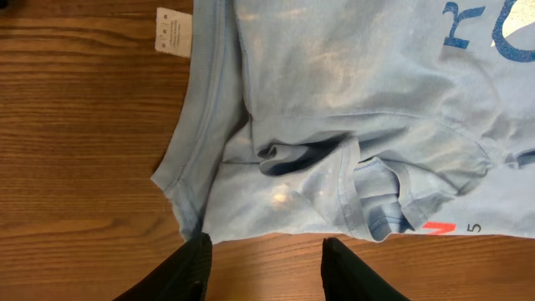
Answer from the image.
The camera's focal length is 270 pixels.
finger-to-T-shirt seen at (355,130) gap (cm) = 14.8
